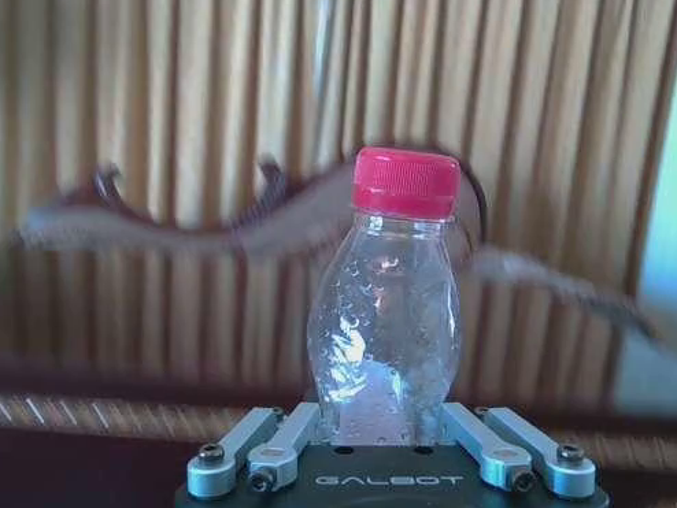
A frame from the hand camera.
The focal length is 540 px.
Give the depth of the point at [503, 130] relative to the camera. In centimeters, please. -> about 248.2 centimeters
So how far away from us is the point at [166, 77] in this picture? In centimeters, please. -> about 237.9 centimeters
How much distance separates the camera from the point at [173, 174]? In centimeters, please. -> about 245.8 centimeters
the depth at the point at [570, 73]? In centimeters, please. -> about 247.0 centimeters
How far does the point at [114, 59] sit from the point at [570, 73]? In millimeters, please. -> about 2043 millimeters
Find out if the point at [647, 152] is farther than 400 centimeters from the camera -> no
